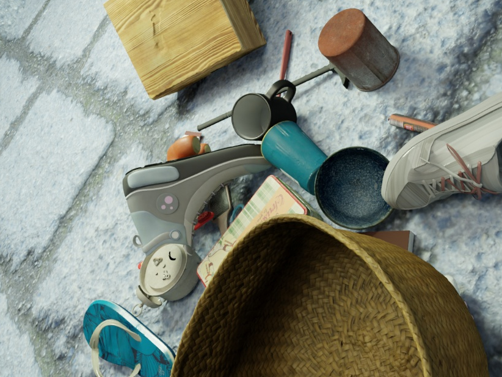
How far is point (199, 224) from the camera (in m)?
1.02
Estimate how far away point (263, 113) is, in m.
0.90
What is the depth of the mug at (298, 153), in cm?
87.9
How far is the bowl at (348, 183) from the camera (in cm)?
78.2
